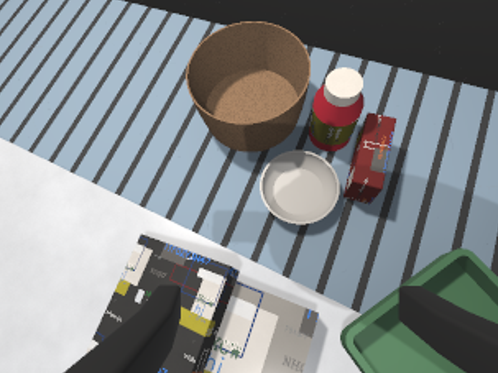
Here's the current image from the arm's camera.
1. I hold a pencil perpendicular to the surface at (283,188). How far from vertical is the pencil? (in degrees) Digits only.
1
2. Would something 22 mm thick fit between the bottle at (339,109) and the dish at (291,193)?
Nope.
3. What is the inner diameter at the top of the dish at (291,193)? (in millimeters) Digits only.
70
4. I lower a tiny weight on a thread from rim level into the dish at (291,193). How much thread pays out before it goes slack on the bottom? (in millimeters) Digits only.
15
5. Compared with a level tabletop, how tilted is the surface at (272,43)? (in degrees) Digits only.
86
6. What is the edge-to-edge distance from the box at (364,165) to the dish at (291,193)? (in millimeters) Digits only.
6
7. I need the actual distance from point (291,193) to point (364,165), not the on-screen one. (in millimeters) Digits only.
75
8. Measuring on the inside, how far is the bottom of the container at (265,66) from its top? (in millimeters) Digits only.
66
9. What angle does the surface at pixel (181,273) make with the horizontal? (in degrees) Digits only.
17
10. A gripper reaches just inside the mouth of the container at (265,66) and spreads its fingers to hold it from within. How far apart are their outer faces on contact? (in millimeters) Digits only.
114
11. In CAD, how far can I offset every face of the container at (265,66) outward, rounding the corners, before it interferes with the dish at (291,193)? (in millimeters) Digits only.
16
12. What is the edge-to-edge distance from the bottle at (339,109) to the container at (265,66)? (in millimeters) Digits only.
8
